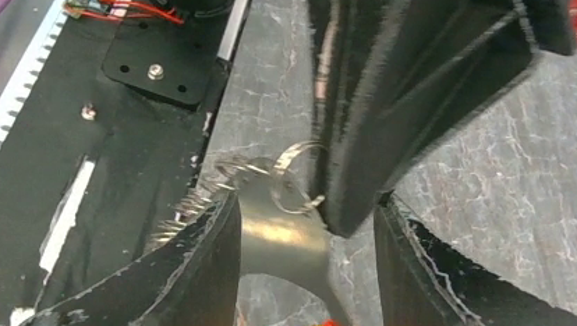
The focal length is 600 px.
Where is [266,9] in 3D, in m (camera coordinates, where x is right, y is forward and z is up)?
(-0.017, 0.482, 0.124)

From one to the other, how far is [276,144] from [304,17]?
0.125 metres

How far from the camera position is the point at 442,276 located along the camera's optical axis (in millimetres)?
91

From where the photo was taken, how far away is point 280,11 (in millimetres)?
485

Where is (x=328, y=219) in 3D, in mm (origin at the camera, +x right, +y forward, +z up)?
(12, 176, -16)

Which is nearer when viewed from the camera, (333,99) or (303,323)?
(333,99)

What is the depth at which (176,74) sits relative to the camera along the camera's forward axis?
16.46 inches

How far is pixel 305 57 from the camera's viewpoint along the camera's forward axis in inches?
18.60

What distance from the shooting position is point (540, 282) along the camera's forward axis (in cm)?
44.9

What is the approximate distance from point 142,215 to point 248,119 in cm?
10.4

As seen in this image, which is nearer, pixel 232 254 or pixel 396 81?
pixel 232 254

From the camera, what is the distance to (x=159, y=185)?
15.21 inches

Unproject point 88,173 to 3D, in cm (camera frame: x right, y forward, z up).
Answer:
(-12.2, 37.4, -0.6)

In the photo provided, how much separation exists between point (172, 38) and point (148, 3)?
3.2 centimetres

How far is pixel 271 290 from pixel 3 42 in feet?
0.775

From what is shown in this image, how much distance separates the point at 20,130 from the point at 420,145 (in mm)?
280

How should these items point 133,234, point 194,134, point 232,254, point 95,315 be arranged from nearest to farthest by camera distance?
point 95,315, point 232,254, point 133,234, point 194,134

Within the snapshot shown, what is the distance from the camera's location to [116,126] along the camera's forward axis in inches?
15.49

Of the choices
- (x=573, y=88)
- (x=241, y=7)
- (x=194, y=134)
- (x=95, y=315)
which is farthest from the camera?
(x=573, y=88)

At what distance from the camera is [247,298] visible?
1.232 feet

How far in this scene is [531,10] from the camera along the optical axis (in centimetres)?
15.9

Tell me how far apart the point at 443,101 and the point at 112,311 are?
4.96 inches

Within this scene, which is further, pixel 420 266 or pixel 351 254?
pixel 351 254
